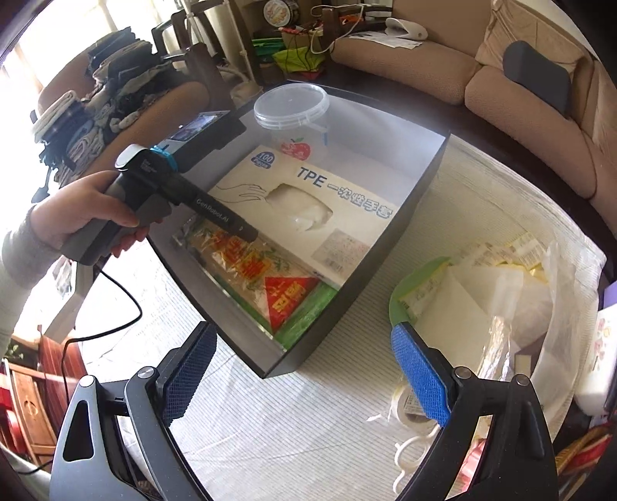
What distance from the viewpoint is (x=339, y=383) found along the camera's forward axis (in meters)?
0.24

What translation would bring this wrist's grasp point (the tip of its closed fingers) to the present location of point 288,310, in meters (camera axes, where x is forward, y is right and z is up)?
(0.144, -0.019, -0.027)

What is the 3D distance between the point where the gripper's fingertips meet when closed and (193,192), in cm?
14.1

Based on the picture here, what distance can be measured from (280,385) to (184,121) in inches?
36.60

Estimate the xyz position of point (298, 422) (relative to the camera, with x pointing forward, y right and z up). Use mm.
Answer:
(224, -6, -192)

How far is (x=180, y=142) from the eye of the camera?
177 millimetres

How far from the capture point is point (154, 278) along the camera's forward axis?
338 mm

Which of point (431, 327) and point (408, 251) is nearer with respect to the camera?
point (431, 327)

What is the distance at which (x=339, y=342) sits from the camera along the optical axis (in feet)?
0.85

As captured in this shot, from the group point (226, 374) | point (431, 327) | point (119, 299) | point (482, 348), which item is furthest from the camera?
point (119, 299)

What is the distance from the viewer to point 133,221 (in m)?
0.17

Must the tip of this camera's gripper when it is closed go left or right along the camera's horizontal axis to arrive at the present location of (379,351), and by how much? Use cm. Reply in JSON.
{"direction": "right", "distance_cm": 8.4}

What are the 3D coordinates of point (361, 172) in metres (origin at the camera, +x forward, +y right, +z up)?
(0.355, 0.091, 0.132)

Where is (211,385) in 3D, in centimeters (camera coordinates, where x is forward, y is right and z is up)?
(25.6, -11.9, -16.7)

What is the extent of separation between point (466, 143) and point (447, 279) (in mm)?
305

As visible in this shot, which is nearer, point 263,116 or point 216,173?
point 263,116

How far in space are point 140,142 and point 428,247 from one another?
0.92 meters

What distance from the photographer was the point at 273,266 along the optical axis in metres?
0.30

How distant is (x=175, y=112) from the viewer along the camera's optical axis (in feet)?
2.22

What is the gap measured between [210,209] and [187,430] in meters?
0.29

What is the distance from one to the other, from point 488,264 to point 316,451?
0.931 ft

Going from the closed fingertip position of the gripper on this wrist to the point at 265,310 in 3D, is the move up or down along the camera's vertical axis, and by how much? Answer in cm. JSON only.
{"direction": "down", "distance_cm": 2.9}

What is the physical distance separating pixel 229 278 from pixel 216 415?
0.614 ft

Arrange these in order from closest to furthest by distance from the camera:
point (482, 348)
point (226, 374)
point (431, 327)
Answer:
point (482, 348), point (431, 327), point (226, 374)

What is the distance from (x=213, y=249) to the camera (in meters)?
0.33

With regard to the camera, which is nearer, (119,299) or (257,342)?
(257,342)

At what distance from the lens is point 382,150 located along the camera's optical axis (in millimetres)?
334
